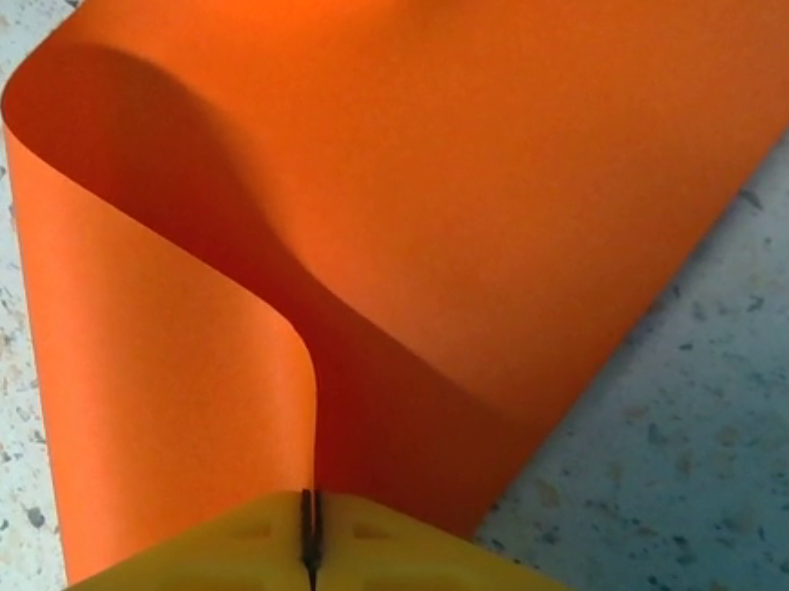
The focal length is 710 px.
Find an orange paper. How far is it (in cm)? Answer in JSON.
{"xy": [345, 225], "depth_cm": 9.9}
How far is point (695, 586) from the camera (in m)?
0.084
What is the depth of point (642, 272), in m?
0.085
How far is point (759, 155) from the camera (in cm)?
8.1
